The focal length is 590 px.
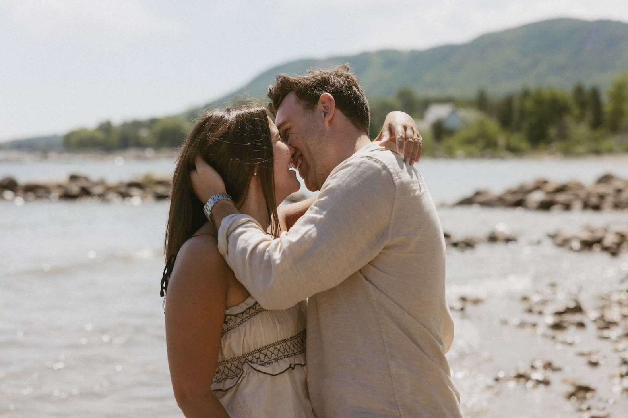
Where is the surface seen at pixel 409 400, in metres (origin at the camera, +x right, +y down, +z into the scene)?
(0.36, 0.73, 2.23)

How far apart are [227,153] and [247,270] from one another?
566 millimetres

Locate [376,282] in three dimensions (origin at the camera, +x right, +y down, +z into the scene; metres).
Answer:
(0.24, 0.29, 2.30)

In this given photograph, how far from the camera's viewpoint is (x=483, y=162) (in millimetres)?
78556

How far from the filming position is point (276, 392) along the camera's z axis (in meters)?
2.32

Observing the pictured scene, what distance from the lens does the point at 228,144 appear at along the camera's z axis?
2.43m

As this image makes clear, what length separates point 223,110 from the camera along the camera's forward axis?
8.26 feet

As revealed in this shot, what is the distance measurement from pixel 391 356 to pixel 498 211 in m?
22.5

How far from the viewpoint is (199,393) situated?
87.2 inches

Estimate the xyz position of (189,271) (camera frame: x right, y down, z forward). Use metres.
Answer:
(-0.47, 0.24, 2.21)

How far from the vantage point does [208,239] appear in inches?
90.9

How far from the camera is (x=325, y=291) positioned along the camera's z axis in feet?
7.82

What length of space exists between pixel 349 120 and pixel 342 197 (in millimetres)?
762

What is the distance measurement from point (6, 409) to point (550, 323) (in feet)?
21.7

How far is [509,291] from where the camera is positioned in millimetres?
10313

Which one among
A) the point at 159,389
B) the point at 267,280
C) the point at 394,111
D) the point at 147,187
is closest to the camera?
the point at 267,280

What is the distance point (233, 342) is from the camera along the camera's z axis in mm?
2332

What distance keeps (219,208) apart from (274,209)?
0.35 metres

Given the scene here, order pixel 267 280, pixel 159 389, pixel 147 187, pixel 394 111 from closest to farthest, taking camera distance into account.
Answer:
pixel 267 280 < pixel 394 111 < pixel 159 389 < pixel 147 187

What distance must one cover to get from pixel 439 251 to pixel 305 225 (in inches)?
23.8

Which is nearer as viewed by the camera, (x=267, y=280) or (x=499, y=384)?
(x=267, y=280)

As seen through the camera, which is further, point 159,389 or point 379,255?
point 159,389

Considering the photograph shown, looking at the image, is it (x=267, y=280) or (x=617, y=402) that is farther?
(x=617, y=402)
